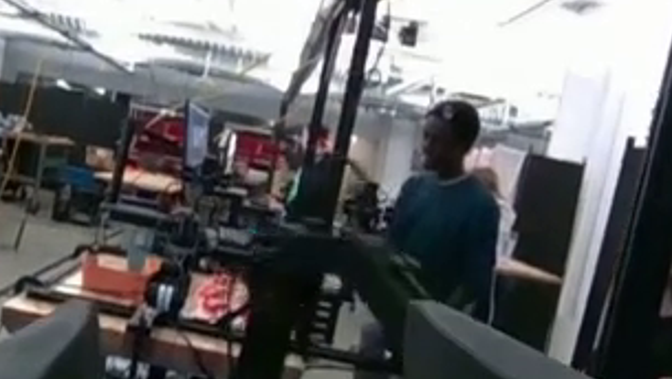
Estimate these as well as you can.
Work out how far the spot at pixel (53, 100) is from the camera's viewpoint. Give it in m. Return JSON.
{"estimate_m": 5.53}
which is nearer, the spot at pixel (155, 80) or the spot at pixel (280, 347)
Return JSON.
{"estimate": "spot at pixel (280, 347)"}
So how far away from us is the spot at pixel (245, 20) in this picture? Give it in m. Return JSON.
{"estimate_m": 5.72}
Distance from the spot at pixel (465, 42) to the spot at pixel (245, 20)? Give it in m. Return JSON.
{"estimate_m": 1.69}
Distance of the spot at pixel (465, 42) from the lens? Give it in m. Return JSON.
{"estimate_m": 5.62}
Tell me how far into the scene the spot at pixel (219, 25) sits, measured from the camera. Give it in m. Return JSON.
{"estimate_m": 5.68}
I'd like the distance from the camera to the spot at pixel (98, 80). Give it in m. Return JSON.
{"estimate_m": 5.64}
Give me the direct distance from the spot at pixel (280, 347) to the spot at pixel (219, 25). Give it in m. Return JSON.
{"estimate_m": 5.25}
